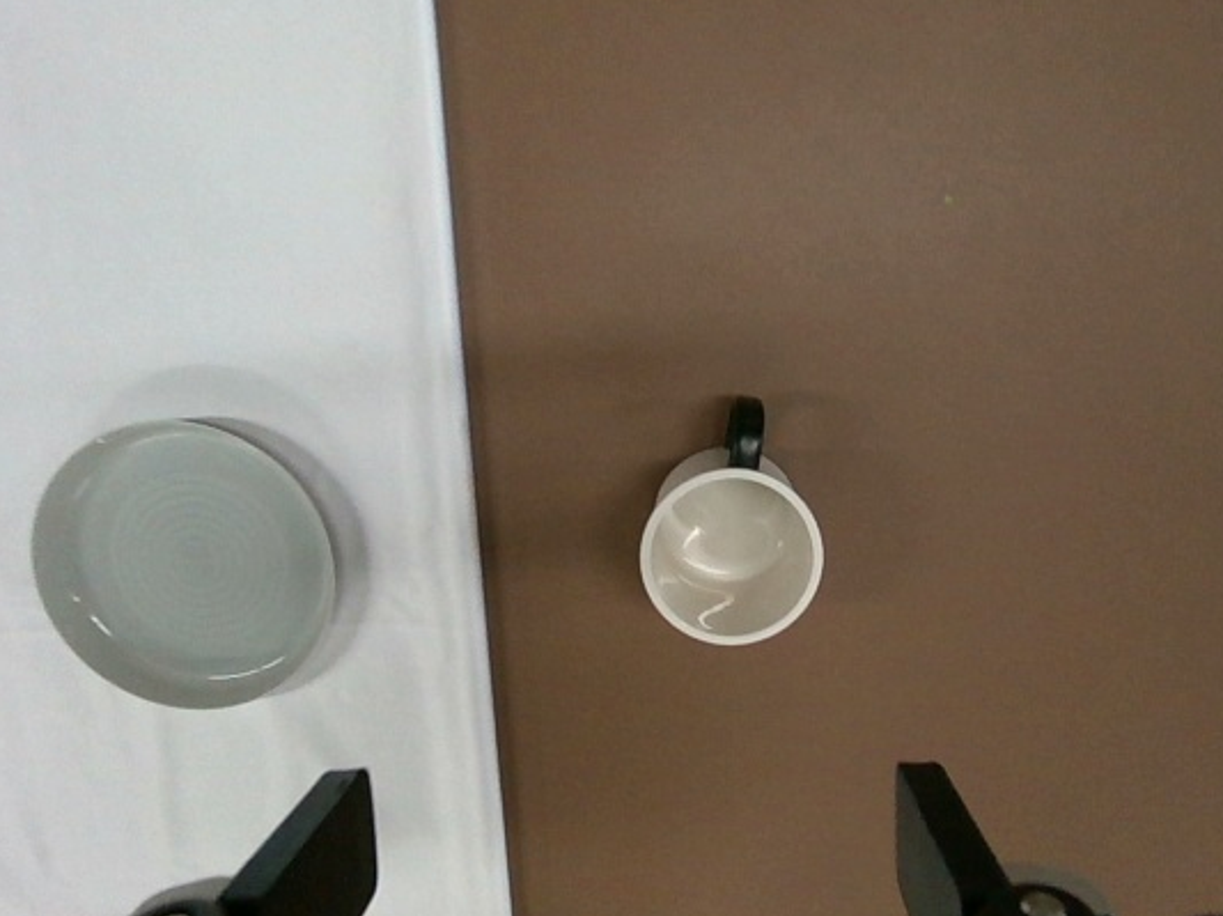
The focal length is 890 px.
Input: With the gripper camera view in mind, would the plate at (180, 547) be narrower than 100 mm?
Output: No
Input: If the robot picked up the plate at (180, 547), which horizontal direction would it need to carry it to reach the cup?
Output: right
